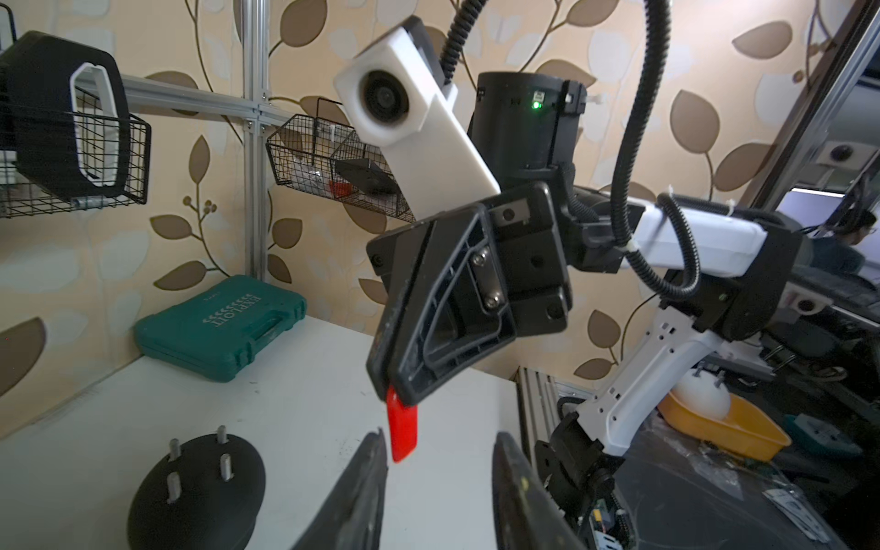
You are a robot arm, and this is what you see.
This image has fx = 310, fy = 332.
How far forward, along the gripper's axis, is the black dome at column 200, row 504 from the tips of the jaws? In cm, please. Just the number. 10.8
How far forward, along the gripper's axis, is the red sleeve at column 401, row 431 from the tips of the jaws? In cm, please. Just the number. 1.0
What is the lateral distance, with direction, from the gripper tips to the red sleeve at column 401, row 431? In cm, please. left: 1.3
